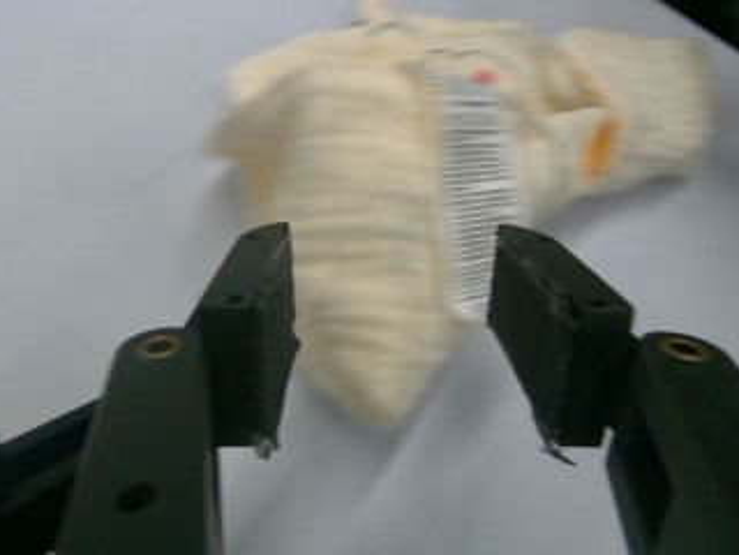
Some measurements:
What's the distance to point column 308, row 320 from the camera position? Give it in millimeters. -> 143mm
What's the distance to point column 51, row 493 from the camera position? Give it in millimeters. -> 63mm
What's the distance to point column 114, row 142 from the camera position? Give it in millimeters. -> 186mm
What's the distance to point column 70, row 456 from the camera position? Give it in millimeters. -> 68mm
